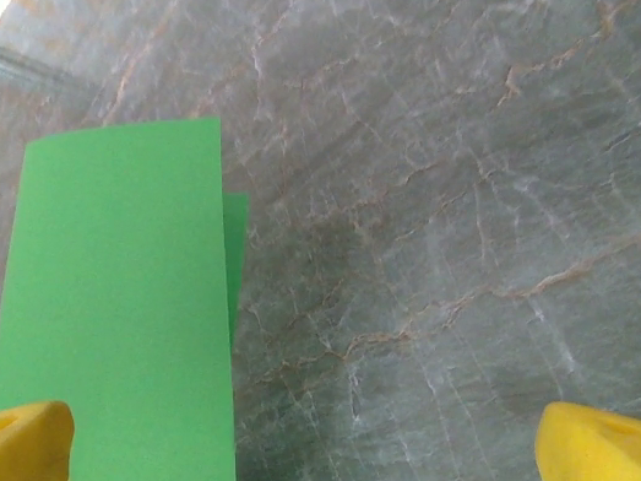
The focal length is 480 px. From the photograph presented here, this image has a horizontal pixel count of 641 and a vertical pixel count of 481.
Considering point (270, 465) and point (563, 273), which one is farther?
point (270, 465)

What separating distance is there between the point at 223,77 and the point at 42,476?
0.782 feet

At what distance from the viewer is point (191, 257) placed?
0.535ft

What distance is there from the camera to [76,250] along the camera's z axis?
17.1cm

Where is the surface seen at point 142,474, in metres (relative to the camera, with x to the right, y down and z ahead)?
(-0.058, 0.076, 0.152)

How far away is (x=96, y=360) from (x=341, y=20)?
179 mm

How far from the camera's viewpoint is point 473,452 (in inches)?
6.03

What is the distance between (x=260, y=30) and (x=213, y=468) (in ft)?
0.72

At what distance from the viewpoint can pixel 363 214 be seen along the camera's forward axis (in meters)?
0.20

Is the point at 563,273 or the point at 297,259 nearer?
the point at 563,273

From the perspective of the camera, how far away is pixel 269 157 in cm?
24.0

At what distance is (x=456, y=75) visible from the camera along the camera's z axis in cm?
17.9

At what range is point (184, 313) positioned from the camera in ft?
0.52

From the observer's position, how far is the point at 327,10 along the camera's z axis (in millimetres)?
230

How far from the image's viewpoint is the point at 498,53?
0.17 metres

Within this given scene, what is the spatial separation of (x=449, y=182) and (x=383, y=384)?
0.08 metres

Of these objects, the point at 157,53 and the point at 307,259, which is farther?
the point at 157,53

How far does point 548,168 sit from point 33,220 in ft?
0.60

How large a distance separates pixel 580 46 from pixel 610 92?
0.064ft

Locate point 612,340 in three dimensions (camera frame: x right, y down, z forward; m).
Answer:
(0.081, 0.028, 0.135)

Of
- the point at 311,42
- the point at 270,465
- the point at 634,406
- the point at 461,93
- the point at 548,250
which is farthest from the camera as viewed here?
the point at 311,42

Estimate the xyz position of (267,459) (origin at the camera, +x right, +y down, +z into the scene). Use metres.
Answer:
(-0.023, 0.096, 0.208)

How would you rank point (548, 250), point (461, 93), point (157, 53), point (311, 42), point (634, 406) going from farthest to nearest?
1. point (157, 53)
2. point (311, 42)
3. point (461, 93)
4. point (548, 250)
5. point (634, 406)
